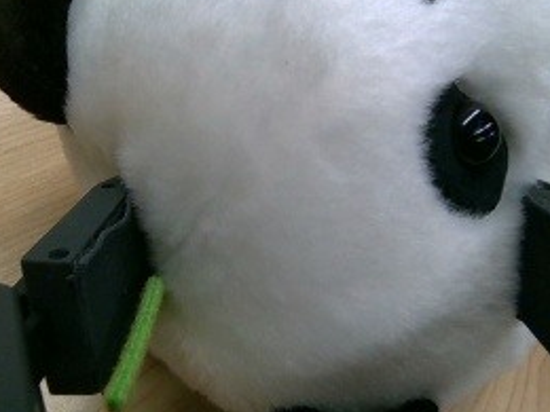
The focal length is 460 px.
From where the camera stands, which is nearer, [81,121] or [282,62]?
[282,62]

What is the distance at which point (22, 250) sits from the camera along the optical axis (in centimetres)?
13.1

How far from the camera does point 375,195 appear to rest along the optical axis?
0.08 meters

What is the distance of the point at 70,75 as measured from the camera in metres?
0.10

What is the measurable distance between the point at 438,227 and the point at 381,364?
2.7 centimetres

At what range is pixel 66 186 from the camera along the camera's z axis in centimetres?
14.7

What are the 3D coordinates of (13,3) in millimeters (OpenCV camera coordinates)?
(-55, -42, 93)

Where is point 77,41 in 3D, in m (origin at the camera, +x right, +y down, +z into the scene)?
(-0.042, -0.035, 0.096)

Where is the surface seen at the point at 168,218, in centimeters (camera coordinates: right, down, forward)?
(-1.9, 0.2, 8.2)

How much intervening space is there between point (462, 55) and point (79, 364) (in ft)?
0.26

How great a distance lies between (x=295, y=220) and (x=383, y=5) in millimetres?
38

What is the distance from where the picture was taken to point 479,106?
8.2 cm

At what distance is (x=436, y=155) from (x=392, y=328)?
0.103ft

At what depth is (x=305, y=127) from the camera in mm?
74

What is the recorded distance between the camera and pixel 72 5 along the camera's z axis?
0.319 ft

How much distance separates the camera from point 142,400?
11.9 centimetres

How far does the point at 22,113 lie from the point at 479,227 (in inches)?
5.92

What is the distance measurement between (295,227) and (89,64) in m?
0.06

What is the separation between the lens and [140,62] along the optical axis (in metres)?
0.08
